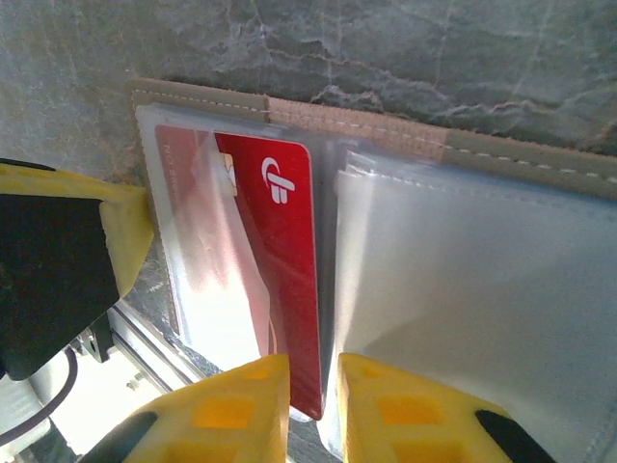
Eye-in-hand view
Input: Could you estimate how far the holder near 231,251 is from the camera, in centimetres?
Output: 11.7
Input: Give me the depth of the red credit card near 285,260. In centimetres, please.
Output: 10.1
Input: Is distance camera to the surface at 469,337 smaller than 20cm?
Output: Yep
